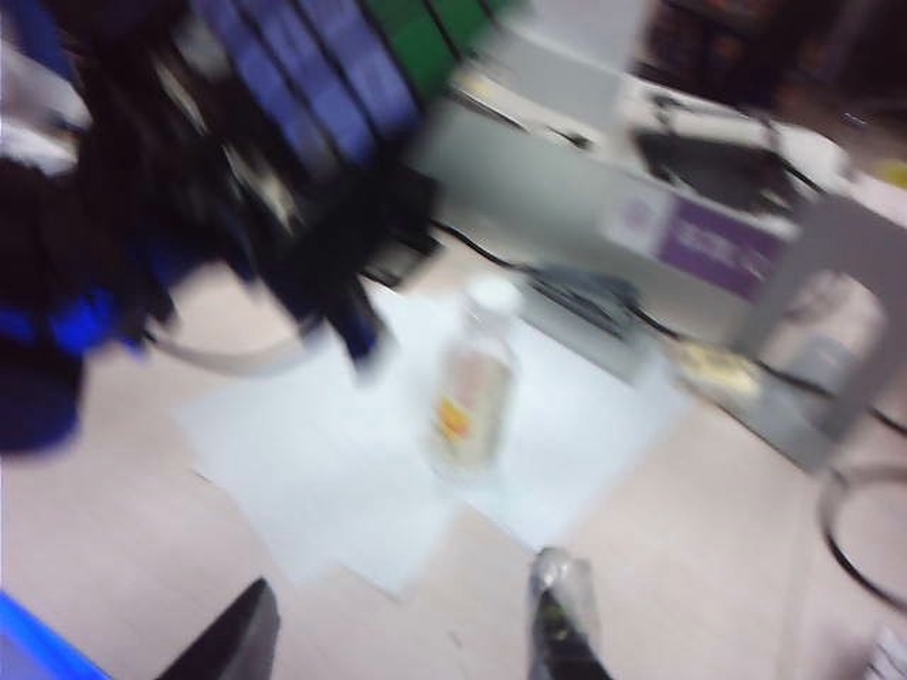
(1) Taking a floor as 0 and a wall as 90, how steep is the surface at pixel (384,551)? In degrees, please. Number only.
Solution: 1
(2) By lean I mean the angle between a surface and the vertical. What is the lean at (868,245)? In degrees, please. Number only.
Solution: 8
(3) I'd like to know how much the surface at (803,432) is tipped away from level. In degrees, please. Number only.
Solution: 1
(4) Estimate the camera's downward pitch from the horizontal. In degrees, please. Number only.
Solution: 46
